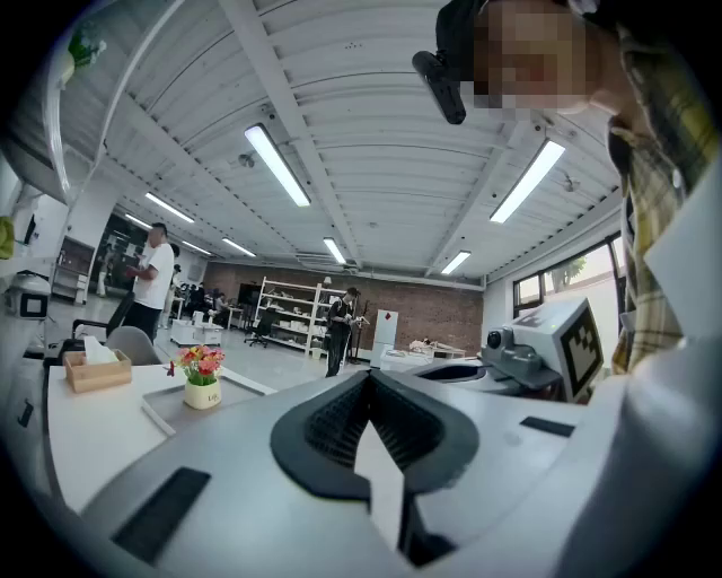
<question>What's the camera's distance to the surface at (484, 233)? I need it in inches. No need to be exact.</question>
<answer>Maybe 102 in.</answer>
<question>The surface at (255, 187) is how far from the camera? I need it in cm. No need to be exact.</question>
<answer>About 228 cm from the camera.</answer>
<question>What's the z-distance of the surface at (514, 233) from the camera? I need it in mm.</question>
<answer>I'd estimate 2323 mm.</answer>
